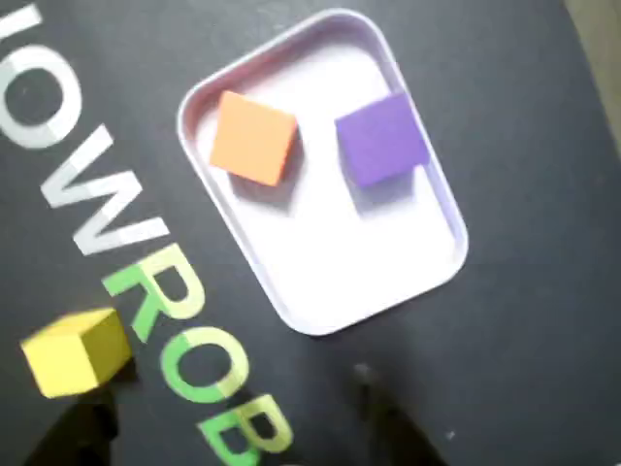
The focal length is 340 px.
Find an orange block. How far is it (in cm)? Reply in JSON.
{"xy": [253, 139], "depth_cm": 10.7}
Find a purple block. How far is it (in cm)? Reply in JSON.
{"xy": [383, 139], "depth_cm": 10.4}
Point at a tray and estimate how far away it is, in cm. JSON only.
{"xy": [349, 256], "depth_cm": 14.0}
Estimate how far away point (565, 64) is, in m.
0.123
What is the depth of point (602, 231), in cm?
13.8
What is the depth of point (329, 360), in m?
0.155
